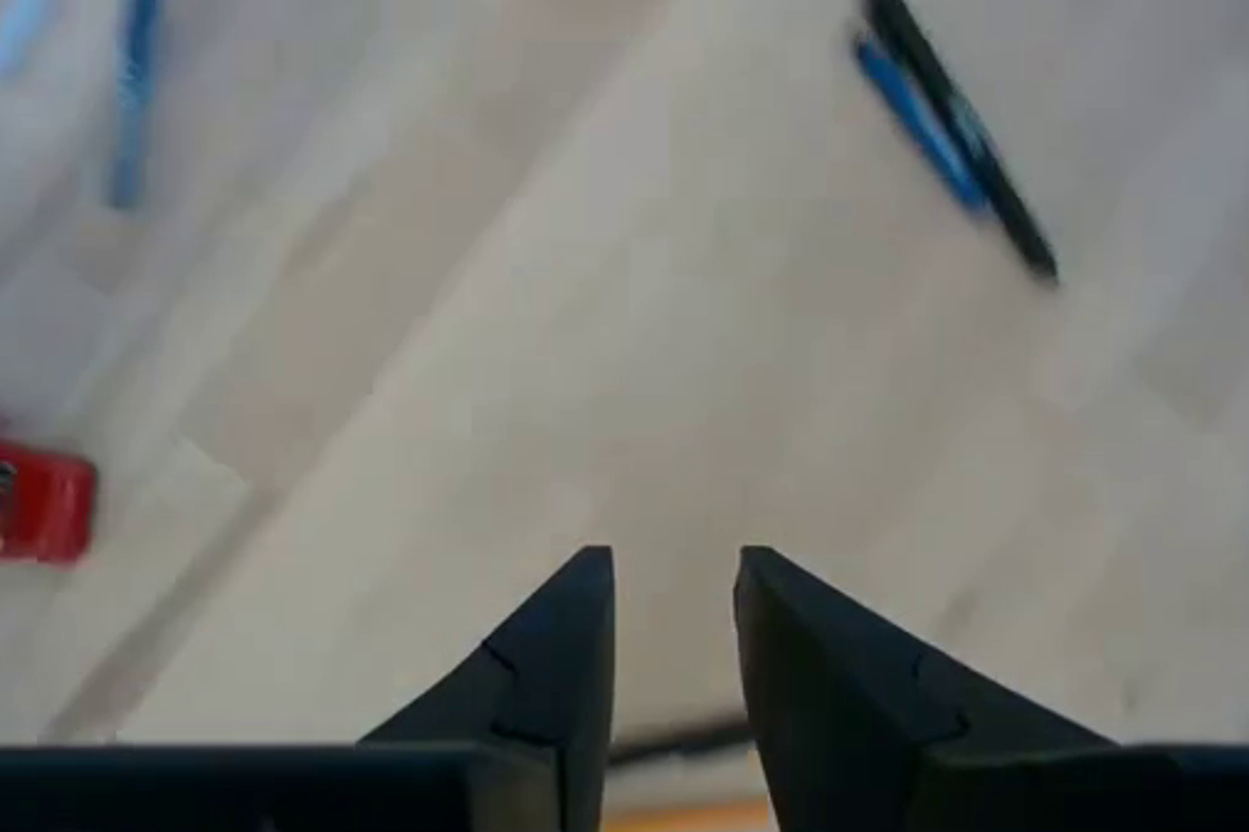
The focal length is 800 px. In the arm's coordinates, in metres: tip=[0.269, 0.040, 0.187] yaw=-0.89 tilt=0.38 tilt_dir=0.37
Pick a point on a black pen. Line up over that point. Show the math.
Black pen: pixel (988, 164)
Spot straight below the gripper: (564, 508)
Gap right in the image ≈ 0.167 m
Gap up in the image ≈ 0.135 m
Image right, in the arm's axes = (cos(yaw), sin(yaw)) = (cos(-0.89), sin(-0.89)) = (0.629, -0.777)
Image up, in the arm's axes = (-sin(yaw), cos(yaw)) = (0.777, 0.629)
Move = gap right × image right + gap up × image up = 0.167 × (0.629, -0.777) + 0.135 × (0.777, 0.629) = (0.210, -0.045) m
Goal = tip + move = (0.269, 0.040) + (0.210, -0.045) = (0.479, -0.005) m
Distance to move = √(0.210² + (-0.045)²) = 0.215 m
Lined up before moving (within 0.02 m)? 0.215 ≥ 0.02, so no
